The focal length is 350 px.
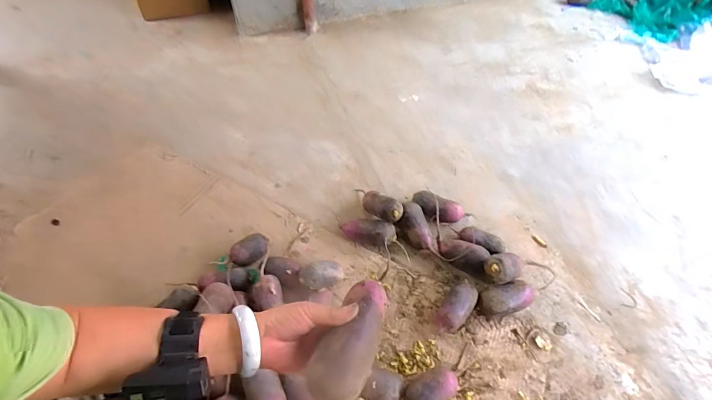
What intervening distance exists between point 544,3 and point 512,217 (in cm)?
127.9

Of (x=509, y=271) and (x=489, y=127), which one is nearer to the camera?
(x=509, y=271)

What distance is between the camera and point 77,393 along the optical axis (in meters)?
0.324

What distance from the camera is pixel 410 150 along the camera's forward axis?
1.106 meters

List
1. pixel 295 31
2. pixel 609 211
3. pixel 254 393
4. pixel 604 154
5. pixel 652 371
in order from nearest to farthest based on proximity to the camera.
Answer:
pixel 254 393 < pixel 652 371 < pixel 609 211 < pixel 604 154 < pixel 295 31

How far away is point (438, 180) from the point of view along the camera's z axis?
103.5 cm

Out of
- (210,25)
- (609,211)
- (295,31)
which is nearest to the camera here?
(609,211)

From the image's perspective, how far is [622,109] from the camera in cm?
122.4

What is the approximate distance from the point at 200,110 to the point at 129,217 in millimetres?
606

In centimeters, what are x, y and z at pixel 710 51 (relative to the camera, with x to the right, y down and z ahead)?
(136.2, -57.2, 137.1)

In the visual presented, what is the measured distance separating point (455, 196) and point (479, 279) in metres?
0.263

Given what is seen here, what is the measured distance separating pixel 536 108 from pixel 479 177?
1.276ft

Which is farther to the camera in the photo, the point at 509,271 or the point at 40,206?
the point at 40,206

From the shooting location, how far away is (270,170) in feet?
3.453

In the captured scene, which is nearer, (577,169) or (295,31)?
(577,169)

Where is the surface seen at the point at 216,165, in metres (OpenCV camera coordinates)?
(-0.415, -0.105, 1.050)

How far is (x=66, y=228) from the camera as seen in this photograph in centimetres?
93.3

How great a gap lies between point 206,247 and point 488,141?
88.7 centimetres

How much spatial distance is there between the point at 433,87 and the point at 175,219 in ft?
3.128

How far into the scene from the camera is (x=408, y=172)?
1.044m

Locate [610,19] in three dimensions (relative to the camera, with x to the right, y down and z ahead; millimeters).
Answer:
(1127, -802, 1574)

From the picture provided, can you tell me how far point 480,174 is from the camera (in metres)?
1.044

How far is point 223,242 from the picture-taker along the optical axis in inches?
35.36
